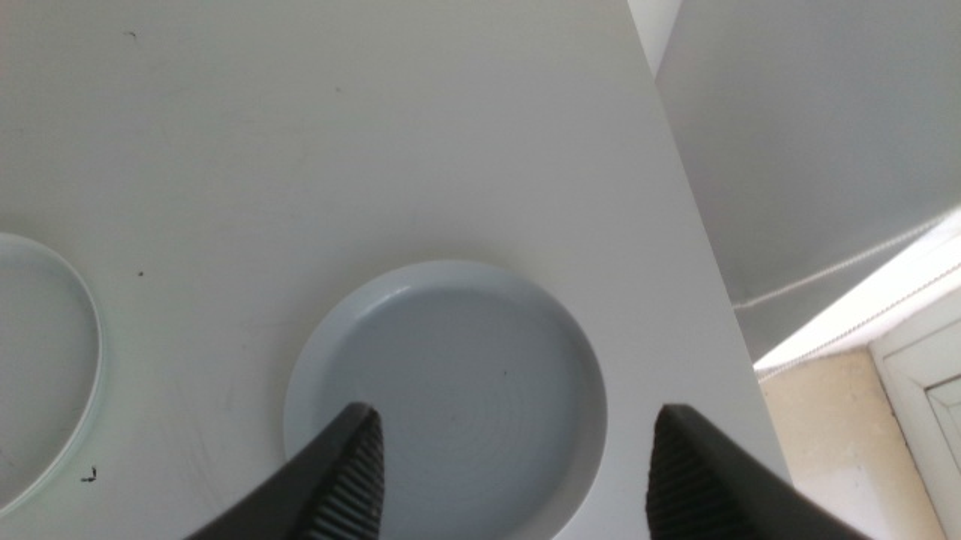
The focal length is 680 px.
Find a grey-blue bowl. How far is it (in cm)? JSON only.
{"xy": [448, 393], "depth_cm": 41.5}
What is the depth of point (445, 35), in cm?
53.4
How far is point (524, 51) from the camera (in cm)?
52.8
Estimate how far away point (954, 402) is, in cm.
82.2
